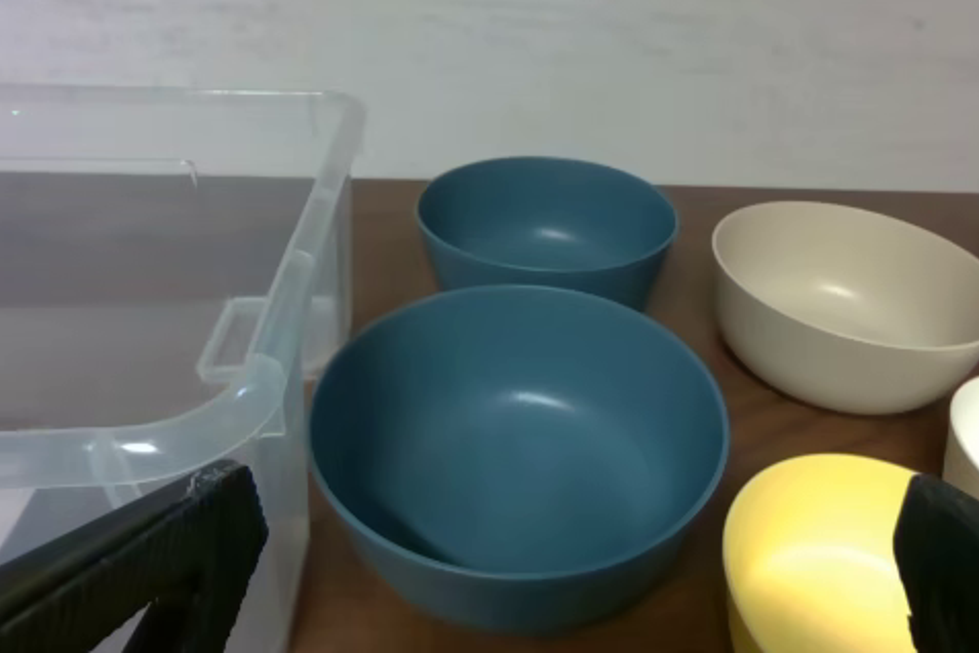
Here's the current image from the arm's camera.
Prompt: How far do the fingertips need to slide left or right to match up with the cream bowl at <865, 313>? Round it.
Response: 20cm right

Prompt: What's the spacing between the jaw tips and the blue bowl at <522, 428>? Round it.
Response: 25cm

Prompt: From the tips of the fingers, how far forward along the approach axis is the cream bowl at <865, 313>? Round it.
Response: 33cm

